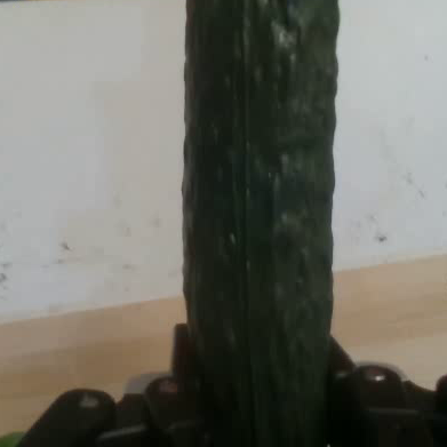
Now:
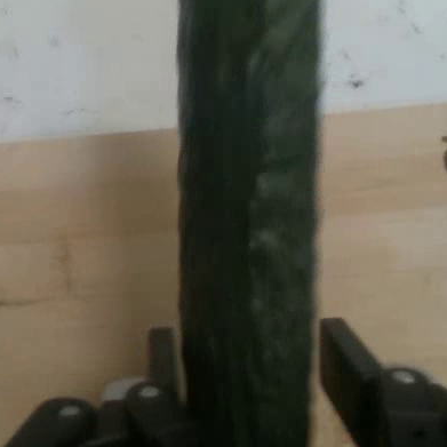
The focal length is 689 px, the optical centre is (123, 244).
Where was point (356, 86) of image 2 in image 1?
[381, 240]
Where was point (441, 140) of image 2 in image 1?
out of view
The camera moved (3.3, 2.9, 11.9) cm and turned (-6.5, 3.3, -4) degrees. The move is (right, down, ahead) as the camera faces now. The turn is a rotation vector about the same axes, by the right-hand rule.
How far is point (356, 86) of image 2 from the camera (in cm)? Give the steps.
Same point in image 1: (381, 240)
Lens distortion: small
Without the rotation = (381, 240) rotated by (6.5, -3.3, 4) degrees = (340, 179)
Shift in y = 179 − 86 = 93 px
Pixels from centre = 179 − 244 = -65 px
Depth = (focal length × move down − pixels from centre × move ahead) ÷ shift = (689 × 2.9 − (-65) × 11.9) ÷ 93 = (1998.1 − (-773.5)) ÷ 93 = 2771.6 ÷ 93 = 29.8 cm
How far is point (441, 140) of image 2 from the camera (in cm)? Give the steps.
Same point in image 1: out of view, so can't triangulate
Depth ≈ 26.3 cm
